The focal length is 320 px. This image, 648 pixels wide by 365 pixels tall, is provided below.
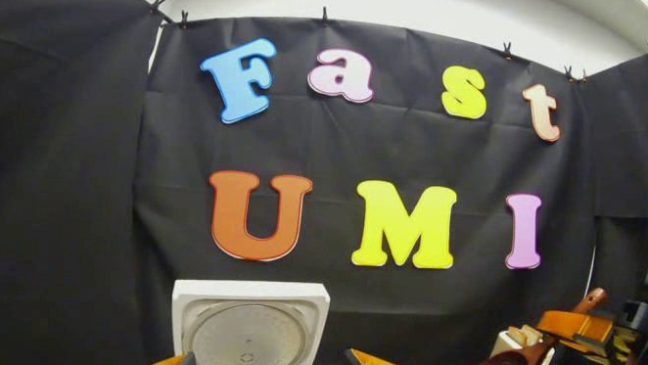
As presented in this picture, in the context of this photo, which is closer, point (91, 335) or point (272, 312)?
point (272, 312)

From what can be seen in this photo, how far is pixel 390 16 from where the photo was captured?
1.06 m

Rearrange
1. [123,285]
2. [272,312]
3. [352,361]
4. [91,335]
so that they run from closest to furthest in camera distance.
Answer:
[352,361] < [272,312] < [91,335] < [123,285]

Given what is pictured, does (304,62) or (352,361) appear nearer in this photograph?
(352,361)

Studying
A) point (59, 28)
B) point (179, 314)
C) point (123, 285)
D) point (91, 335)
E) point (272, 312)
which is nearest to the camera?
point (179, 314)

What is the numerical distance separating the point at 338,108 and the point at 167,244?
2.346 ft

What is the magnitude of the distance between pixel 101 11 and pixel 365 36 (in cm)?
87.7

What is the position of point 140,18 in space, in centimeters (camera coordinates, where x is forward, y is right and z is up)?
(80.1, -59.0, 67.8)

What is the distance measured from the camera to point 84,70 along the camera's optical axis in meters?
0.62

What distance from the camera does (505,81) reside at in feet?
3.14

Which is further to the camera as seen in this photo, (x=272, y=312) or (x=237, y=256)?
(x=237, y=256)

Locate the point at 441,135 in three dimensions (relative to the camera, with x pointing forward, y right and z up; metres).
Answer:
(0.957, 0.384, 0.179)

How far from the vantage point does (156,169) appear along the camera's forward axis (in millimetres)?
876

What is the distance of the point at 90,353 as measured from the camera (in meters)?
0.56

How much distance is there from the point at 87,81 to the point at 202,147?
0.43m

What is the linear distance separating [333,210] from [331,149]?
21.2 centimetres

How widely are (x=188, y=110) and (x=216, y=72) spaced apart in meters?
0.18

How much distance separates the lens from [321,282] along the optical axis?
0.87 meters

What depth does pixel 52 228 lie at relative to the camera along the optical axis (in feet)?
1.77

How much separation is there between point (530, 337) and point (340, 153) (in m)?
0.82

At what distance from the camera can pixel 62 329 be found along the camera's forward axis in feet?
1.64

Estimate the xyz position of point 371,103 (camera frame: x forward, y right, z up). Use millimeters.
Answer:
(973, 157, 291)

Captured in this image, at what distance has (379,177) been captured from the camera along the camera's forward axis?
3.089 ft
